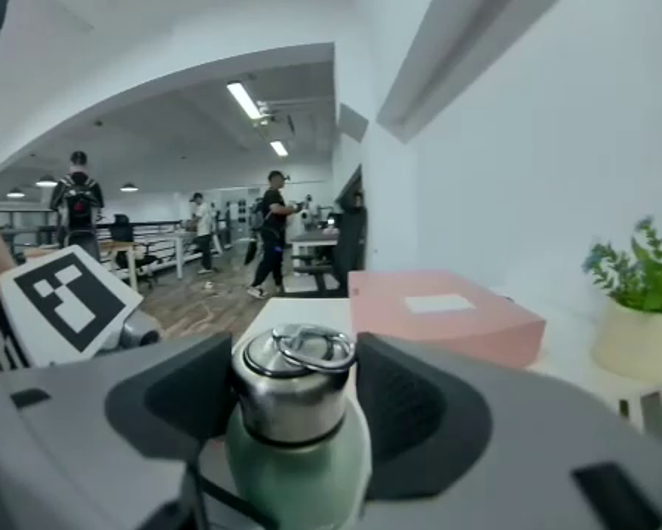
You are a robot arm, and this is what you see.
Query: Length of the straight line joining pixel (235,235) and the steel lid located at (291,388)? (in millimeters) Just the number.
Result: 4900
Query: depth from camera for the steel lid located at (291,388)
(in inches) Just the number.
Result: 3.3
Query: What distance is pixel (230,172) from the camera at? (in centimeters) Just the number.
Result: 417.1
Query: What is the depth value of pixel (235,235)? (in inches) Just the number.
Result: 176.8
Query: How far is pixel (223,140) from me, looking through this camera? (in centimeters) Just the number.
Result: 394.6
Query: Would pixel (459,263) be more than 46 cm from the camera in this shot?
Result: Yes
